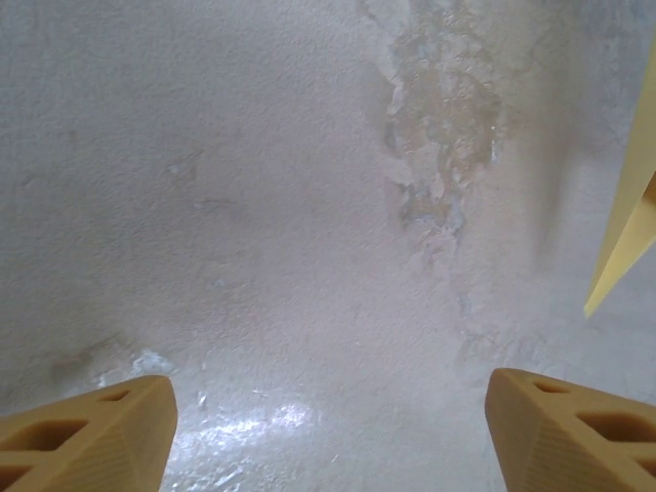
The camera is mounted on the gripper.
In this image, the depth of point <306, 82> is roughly 13 centimetres.
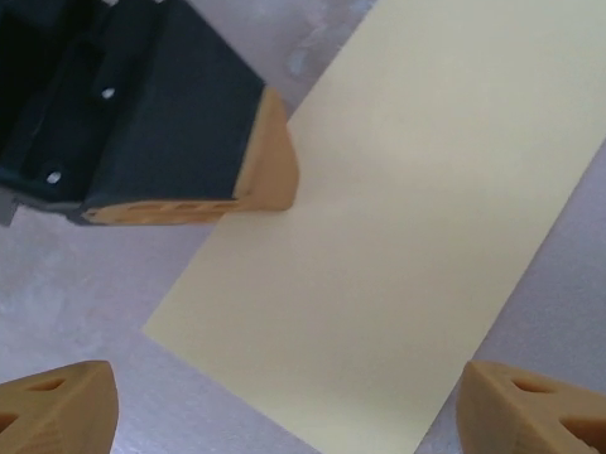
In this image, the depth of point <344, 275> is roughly 19 centimetres.
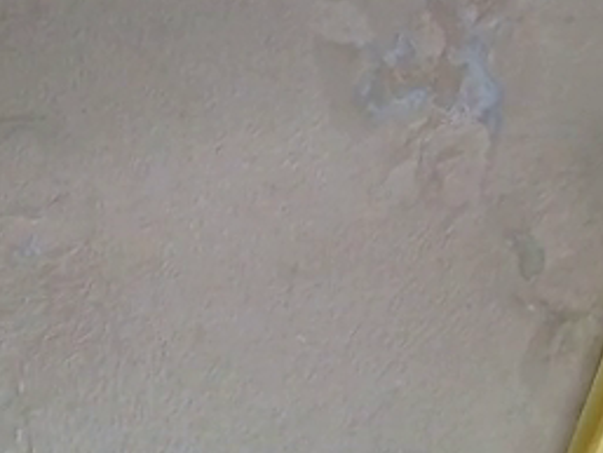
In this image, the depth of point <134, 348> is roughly 18 centimetres.
